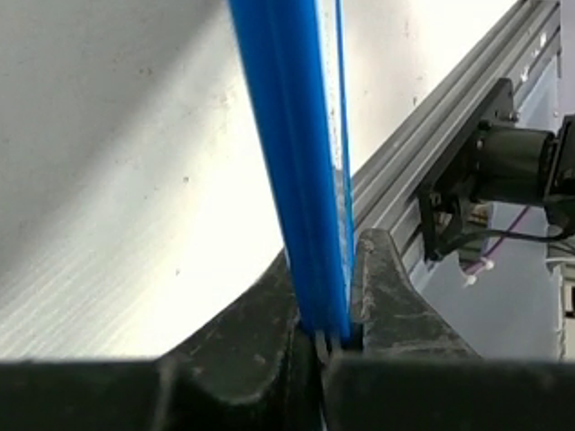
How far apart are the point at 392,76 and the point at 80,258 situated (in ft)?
0.822

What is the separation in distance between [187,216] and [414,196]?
23.6 centimetres

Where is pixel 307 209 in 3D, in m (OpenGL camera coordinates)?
(0.002, 0.001, -0.078)

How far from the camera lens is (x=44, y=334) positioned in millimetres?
247

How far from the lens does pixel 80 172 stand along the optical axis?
24.9cm

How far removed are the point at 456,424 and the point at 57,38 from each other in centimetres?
22.4

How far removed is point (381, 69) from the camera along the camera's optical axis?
425 millimetres

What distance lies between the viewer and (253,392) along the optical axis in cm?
6.8

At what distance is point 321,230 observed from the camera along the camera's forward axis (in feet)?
0.269

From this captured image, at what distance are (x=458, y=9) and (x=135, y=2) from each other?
1.068 feet

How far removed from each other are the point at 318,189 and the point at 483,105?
0.535 meters

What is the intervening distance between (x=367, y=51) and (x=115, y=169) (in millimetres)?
196

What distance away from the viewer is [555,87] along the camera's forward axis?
79.8 cm

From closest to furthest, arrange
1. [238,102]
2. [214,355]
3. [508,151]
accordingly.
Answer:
1. [214,355]
2. [238,102]
3. [508,151]

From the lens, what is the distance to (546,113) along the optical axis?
30.67 inches

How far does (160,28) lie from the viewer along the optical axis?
268 mm

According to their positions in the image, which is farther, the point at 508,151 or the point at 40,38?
the point at 508,151

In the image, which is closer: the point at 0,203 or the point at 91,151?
the point at 0,203

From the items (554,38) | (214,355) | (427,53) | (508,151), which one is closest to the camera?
(214,355)

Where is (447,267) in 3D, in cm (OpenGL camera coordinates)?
(12.8, -4.1, -56.5)

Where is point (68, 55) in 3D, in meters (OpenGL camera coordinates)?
(-0.070, 0.052, -0.236)

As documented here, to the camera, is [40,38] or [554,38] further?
[554,38]

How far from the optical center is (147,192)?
27.6 centimetres
